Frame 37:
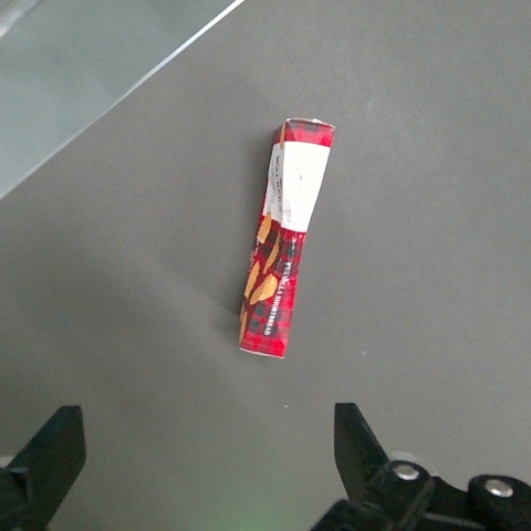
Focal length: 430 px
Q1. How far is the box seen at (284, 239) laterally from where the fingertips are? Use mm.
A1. Right 53 mm.

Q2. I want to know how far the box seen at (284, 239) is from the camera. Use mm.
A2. 366 mm.

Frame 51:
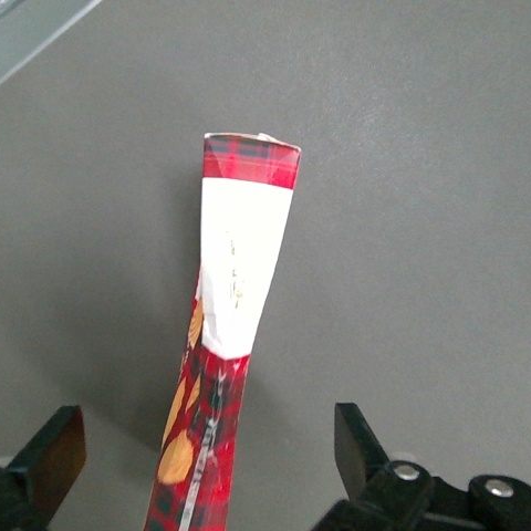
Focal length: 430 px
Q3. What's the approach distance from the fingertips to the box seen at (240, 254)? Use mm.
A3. 21 mm.

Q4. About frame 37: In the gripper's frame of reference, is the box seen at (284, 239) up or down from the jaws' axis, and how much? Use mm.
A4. Up 45 mm.

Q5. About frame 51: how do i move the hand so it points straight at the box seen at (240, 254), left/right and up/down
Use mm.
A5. Right 13 mm, up 56 mm.

